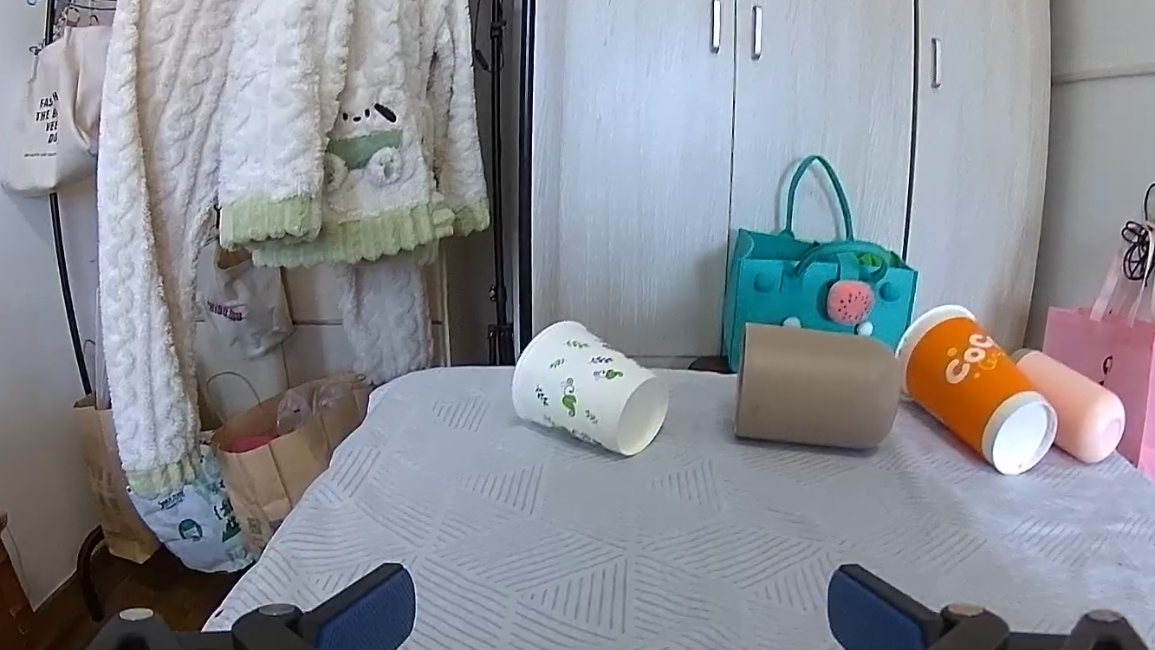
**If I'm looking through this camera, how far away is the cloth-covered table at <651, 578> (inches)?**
11.2 inches

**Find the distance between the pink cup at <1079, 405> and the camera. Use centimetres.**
39.9 centimetres

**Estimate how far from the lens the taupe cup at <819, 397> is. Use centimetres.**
38.9 centimetres

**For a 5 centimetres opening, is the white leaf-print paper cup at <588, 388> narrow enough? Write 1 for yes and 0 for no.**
0

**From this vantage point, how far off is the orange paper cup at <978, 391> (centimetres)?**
39.9 centimetres

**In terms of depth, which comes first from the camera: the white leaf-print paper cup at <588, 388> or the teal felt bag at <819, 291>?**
The white leaf-print paper cup

